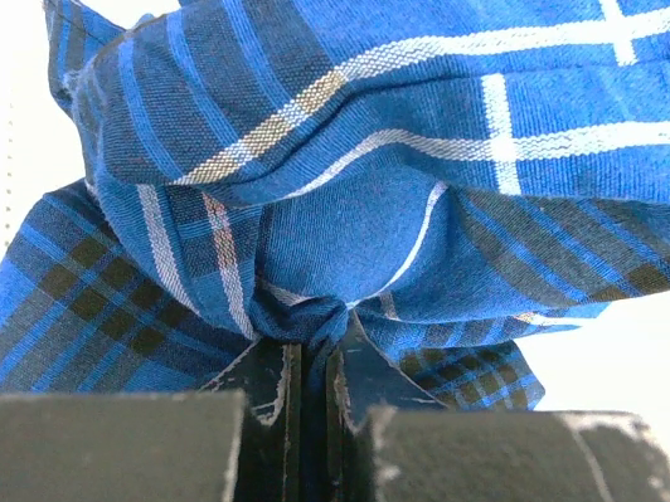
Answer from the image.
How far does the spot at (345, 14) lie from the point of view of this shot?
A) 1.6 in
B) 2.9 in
B
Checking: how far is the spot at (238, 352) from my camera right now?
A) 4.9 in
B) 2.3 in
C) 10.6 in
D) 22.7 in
A
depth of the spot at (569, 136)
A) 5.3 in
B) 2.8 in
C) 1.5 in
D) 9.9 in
B
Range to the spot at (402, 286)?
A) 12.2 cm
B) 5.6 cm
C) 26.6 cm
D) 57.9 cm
A
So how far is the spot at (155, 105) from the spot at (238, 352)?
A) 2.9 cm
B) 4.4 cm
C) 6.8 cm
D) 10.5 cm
C
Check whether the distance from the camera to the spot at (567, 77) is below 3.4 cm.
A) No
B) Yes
A
